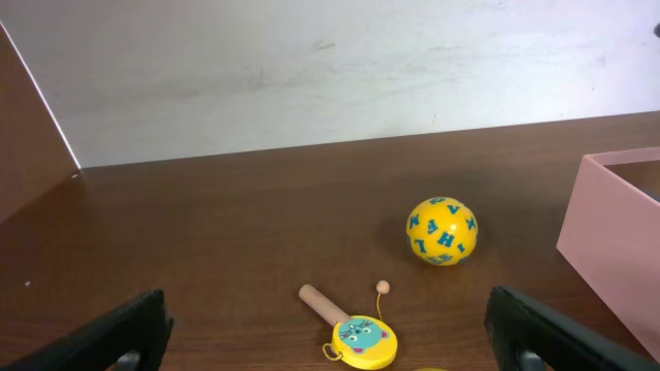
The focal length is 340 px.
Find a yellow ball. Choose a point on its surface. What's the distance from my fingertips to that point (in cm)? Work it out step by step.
Where the fingertips would meet: at (328, 304), depth ≈ 9.5 cm
Yellow ball: at (440, 228), depth ≈ 29.8 cm
Forward = object depth - fingertip depth = 29.8 - 9.5 = 20.3 cm
Right of the fingertips ≈ 9.8 cm
Down from the fingertips ≈ 0.4 cm
Straight-line distance = sqrt(forward^2 + right^2 + down^2) = sqrt(20.3^2 + 9.8^2 + 0.4^2) = 22.5 cm
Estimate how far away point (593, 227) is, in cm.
27.2
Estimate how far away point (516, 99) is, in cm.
57.0
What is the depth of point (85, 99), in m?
0.58
